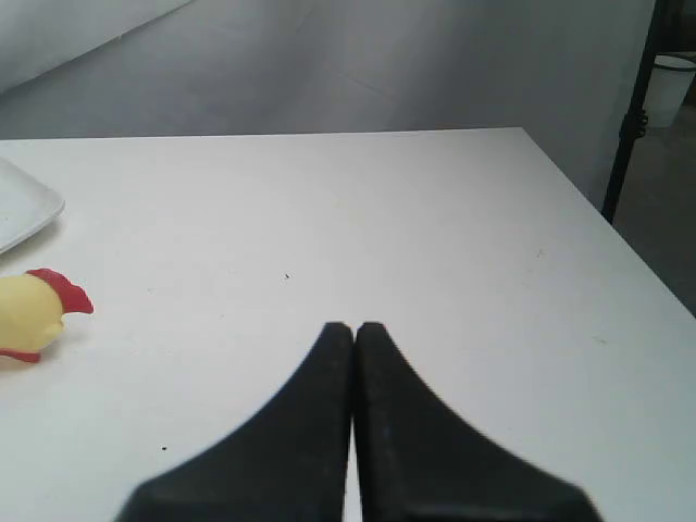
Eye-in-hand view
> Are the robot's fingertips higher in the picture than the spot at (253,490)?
yes
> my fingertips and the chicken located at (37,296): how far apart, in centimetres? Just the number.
27.5
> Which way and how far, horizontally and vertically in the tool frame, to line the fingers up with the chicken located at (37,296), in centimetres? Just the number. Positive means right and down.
(-18.4, 7.1)
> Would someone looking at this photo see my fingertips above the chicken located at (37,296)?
no
